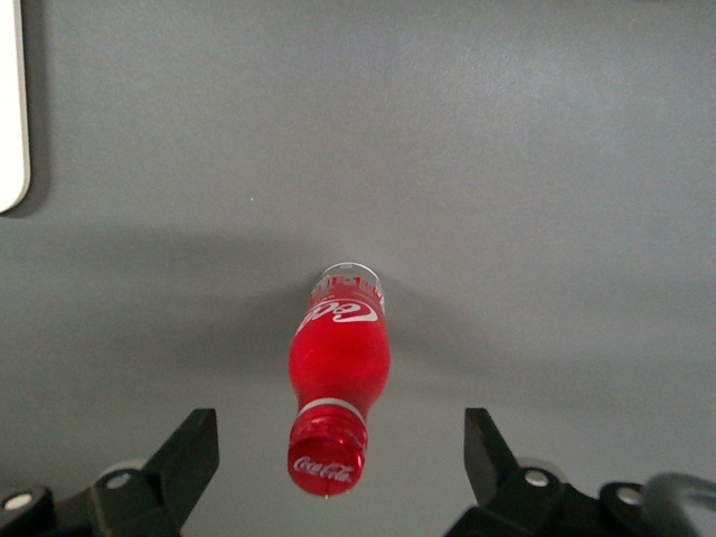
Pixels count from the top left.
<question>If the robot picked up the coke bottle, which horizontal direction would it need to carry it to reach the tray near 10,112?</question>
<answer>left</answer>
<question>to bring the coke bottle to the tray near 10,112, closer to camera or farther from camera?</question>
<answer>farther</answer>
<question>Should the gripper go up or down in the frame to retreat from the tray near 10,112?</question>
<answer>down</answer>
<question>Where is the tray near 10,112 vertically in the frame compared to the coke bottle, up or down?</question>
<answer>up</answer>
